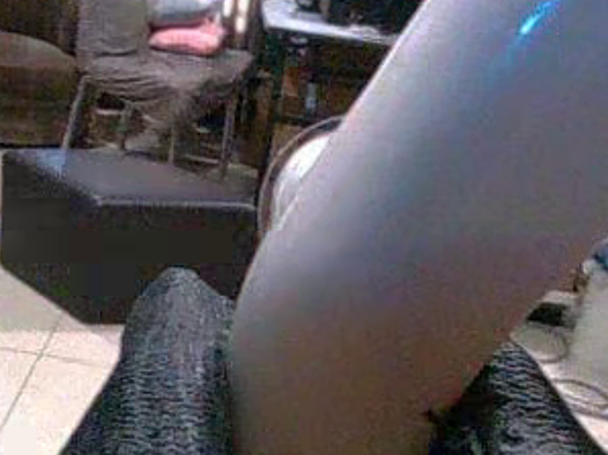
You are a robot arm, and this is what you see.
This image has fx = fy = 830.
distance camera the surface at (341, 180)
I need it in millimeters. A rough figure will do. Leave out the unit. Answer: 71
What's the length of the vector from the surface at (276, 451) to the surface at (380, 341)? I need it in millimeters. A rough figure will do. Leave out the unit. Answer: 15
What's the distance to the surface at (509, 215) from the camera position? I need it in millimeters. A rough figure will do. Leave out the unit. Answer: 65
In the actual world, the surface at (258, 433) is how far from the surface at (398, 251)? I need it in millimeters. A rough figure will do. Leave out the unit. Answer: 21
